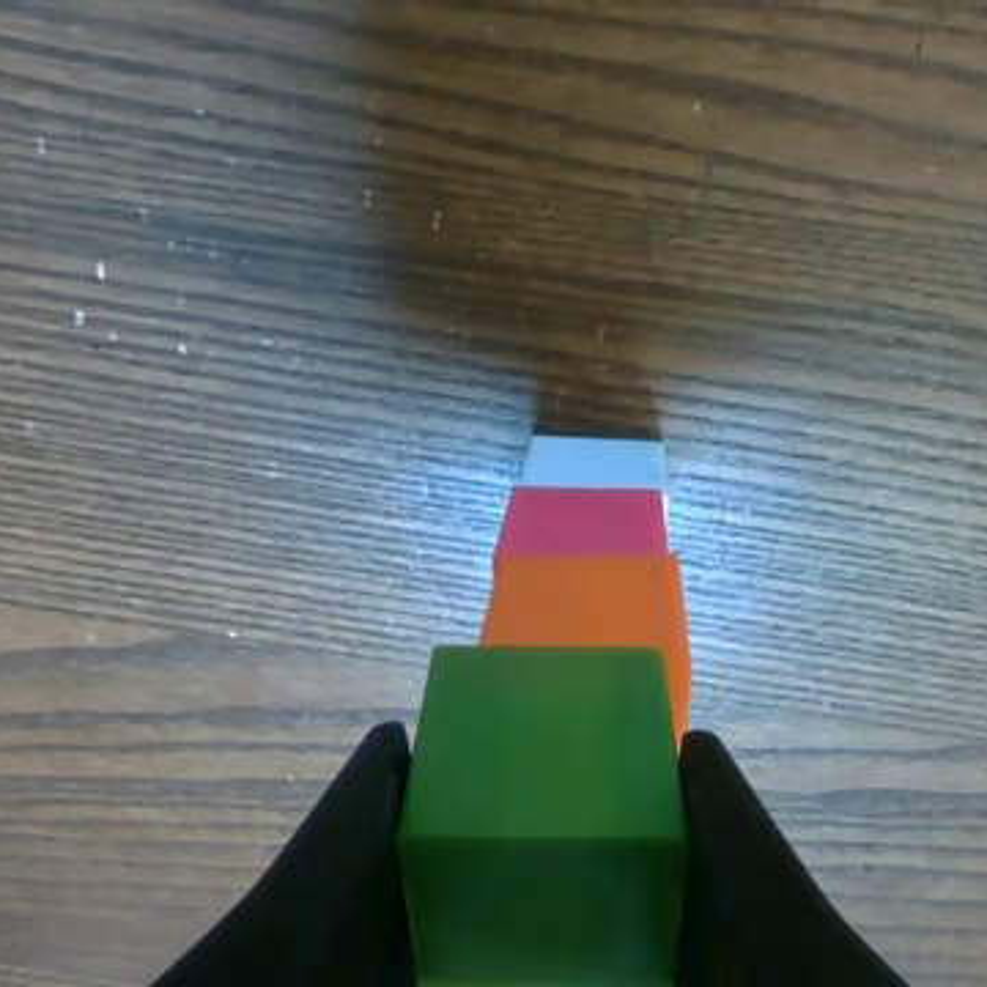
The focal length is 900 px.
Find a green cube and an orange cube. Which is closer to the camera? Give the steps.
Green cube: pixel (544, 826), depth ≈ 8.2 cm
Orange cube: pixel (574, 601), depth ≈ 12.9 cm
Comparison: 8.2 < 12.9
Answer: green cube
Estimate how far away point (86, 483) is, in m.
0.189
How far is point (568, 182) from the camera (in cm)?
16.0
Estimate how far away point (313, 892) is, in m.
0.070
